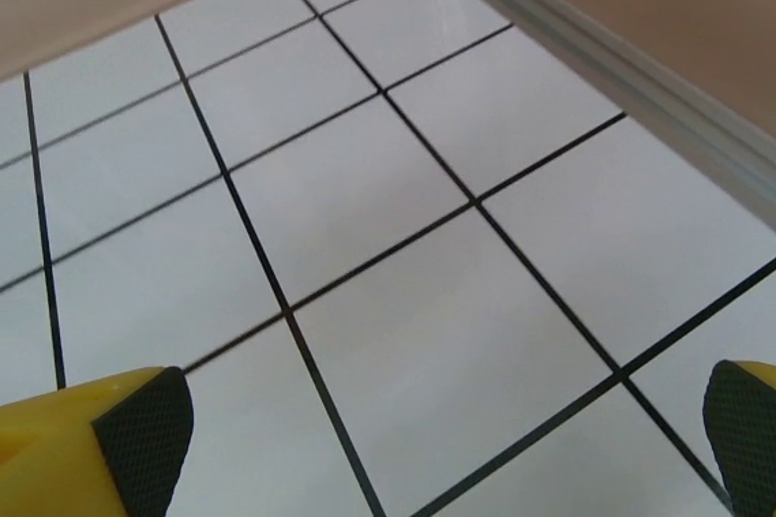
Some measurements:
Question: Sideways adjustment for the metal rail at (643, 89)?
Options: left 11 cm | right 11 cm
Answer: right 11 cm

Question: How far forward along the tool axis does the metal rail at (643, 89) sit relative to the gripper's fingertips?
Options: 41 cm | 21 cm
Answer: 21 cm

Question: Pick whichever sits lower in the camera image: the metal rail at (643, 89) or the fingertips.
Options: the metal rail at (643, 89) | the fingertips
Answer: the fingertips

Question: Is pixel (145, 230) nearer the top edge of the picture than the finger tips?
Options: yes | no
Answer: yes

